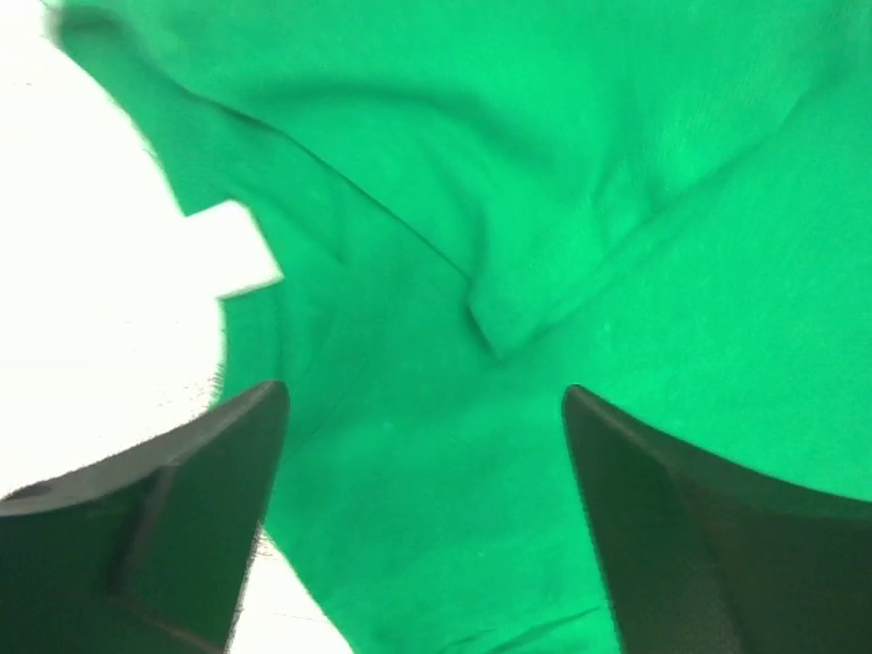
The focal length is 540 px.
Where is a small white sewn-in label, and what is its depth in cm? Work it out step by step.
Position in the image: (232, 258)
Endpoints: (205, 210), (247, 291)
Size in the image = sqrt((247 - 205)^2 + (291 - 210)^2) = 91 px
True size ≈ 3.6 cm
Distance = focal length * true size / size in the image = 540 * 3.6 / 91 = 21.4 cm
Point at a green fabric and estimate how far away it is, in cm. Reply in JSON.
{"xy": [512, 200], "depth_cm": 19.6}
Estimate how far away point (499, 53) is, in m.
0.18
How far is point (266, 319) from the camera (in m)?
0.22
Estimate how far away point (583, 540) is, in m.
0.23
